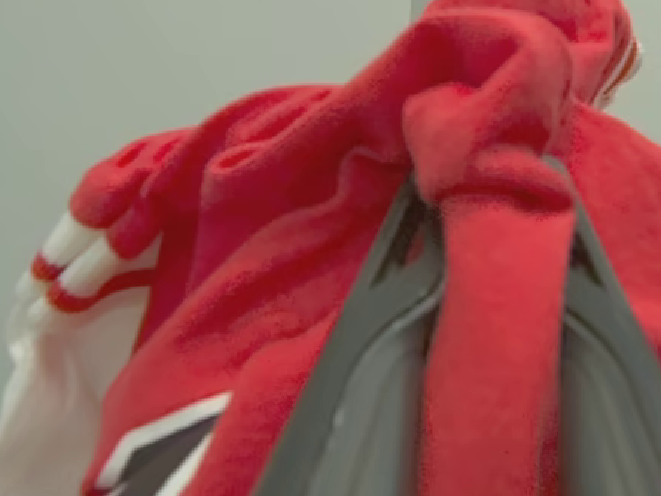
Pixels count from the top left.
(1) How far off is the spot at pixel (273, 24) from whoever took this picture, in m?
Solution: 0.732 metres.
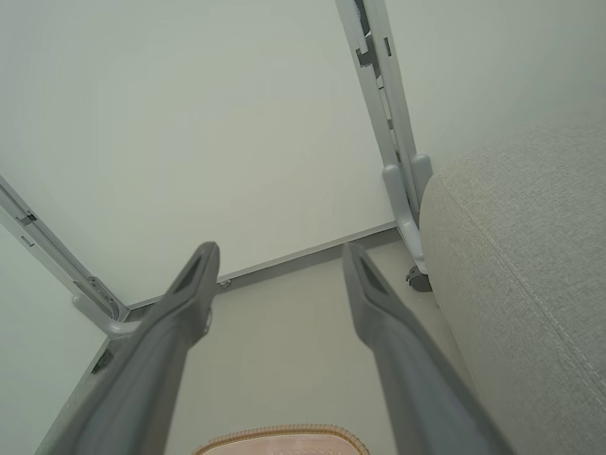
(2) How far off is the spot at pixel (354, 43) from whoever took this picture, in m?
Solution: 0.630 metres.
